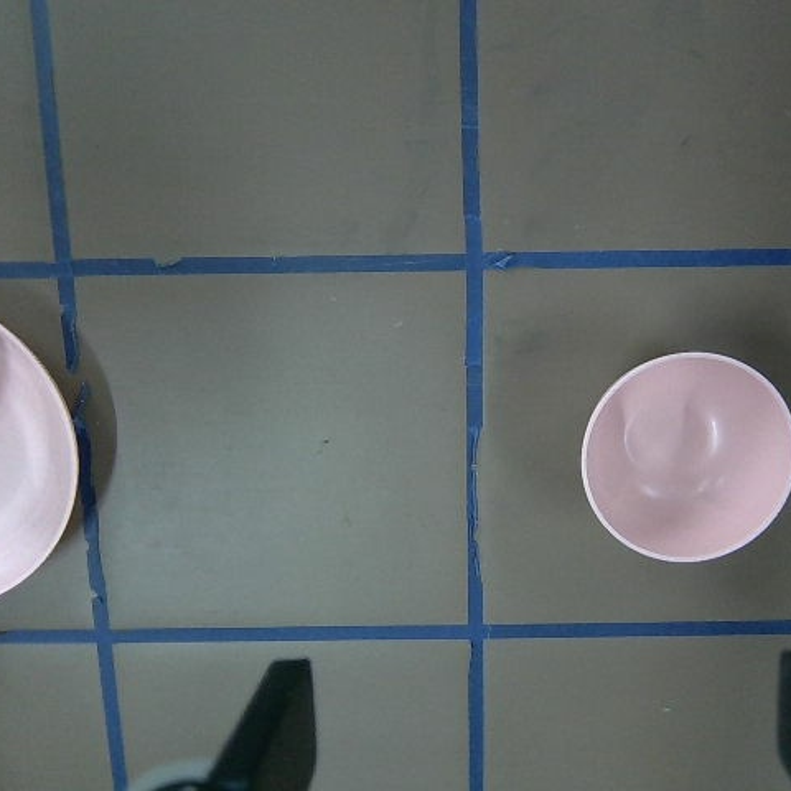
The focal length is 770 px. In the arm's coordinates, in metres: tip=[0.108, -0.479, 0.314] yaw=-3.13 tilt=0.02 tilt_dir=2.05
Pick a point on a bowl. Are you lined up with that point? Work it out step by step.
Bowl: at (691, 457)
Where the gripper would land: (503, 429)
Error right in the picture ~ 0.115 m
Error up in the picture ~ -0.019 m
Picture right, in the arm's axes = (cos(yaw), sin(yaw)) = (cos(-3.13), sin(-3.13)) = (-1.000, -0.012)
Picture up, in the arm's axes = (-sin(yaw), cos(yaw)) = (0.012, -1.000)
Move = error right * picture right + error up * picture up = 0.115 * (-1.000, -0.012) + (-0.019) * (0.012, -1.000) = (-0.115, 0.018) m
Target = tip + move = (0.108, -0.479) + (-0.115, 0.018) = (-0.007, -0.461) m
Length of the move = sqrt((-0.115)**2 + 0.018**2) = 0.116 m
Lined up (within 0.02 m)? 0.116 >= 0.02, so no
